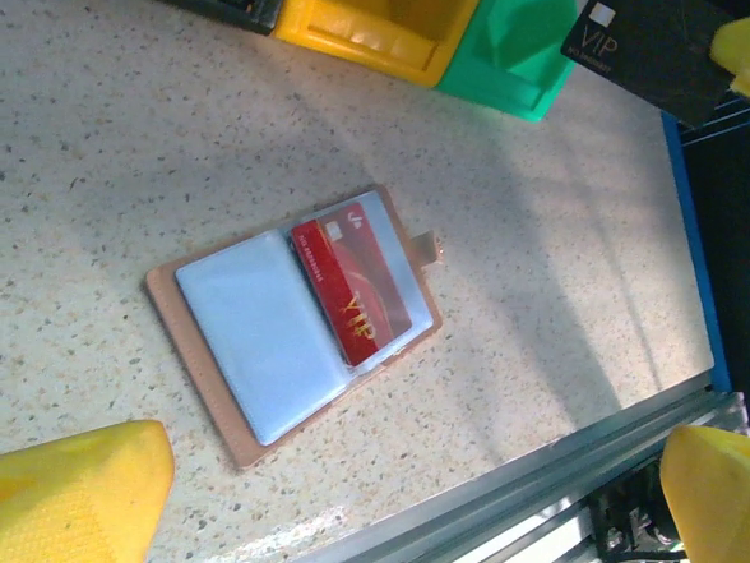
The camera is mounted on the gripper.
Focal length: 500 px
Input: Where do I need to move, side to side and up and down, to be pointing at the black card seen at [638, 40]?
Output: 0.115 m to the right, 0.062 m up
Input: Robot, how far are your fingertips from the red card seen at [356, 290]?
Output: 0.202 m
Input: Where does the card holder seen at [250, 327] sit laterally compared with the fingertips?
Output: 0.083 m to the left
Input: How much reach is still needed along the approach axis to get level with the black card seen at [638, 40]?
Output: 0.218 m
